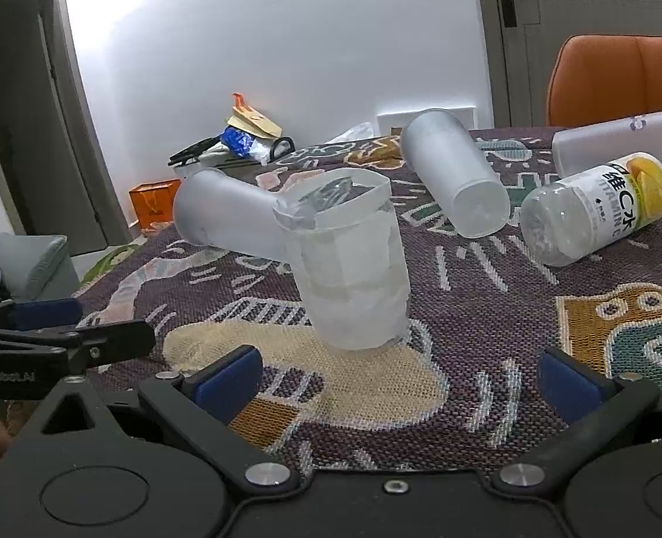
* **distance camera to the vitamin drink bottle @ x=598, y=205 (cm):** 25
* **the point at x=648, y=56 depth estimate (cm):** 65
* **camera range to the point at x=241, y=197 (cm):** 40
